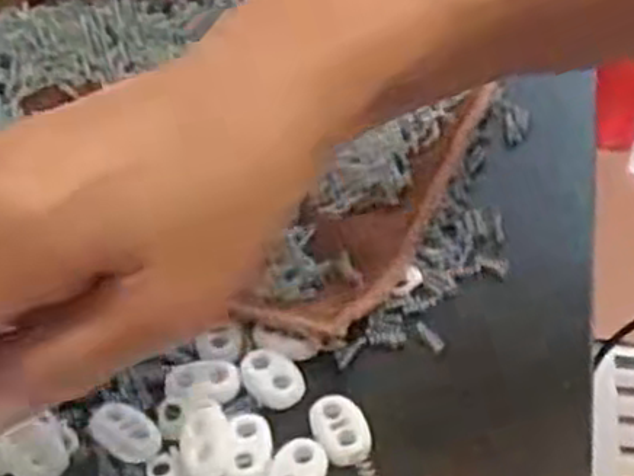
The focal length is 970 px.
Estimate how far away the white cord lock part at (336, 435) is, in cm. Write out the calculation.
Endpoints: (340, 395), (340, 467)
True size ≈ 2.1 cm
Size in pixels = 467 - 395 = 72 px
Distance = focal length * true size / size in pixels = 970 * 2.1 / 72 = 28.3 cm
